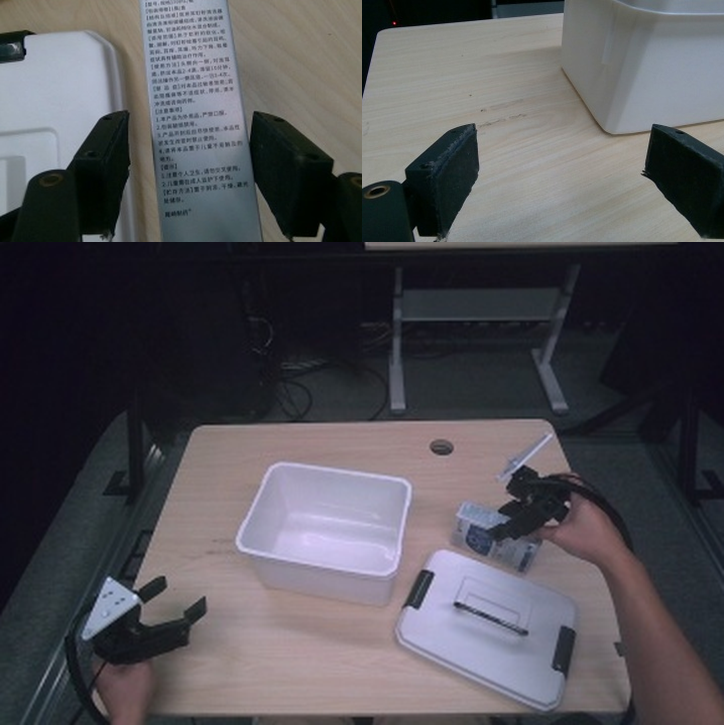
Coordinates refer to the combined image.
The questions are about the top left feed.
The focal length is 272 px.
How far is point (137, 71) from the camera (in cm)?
19.6
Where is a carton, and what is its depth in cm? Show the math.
Location: (198, 86)
Edges: (152, 127), (244, 116)
Span in the image = sqrt((244 - 152)^2 + (127 - 116)^2) = 93 px
Real span ≈ 3.5 cm
Distance from the camera = focal length * real span / span in the image = 272 * 3.5 / 93 = 10.2 cm
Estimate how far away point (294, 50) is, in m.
0.194
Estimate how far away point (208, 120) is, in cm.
10.0
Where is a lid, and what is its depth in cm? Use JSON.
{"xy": [11, 97], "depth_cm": 16.6}
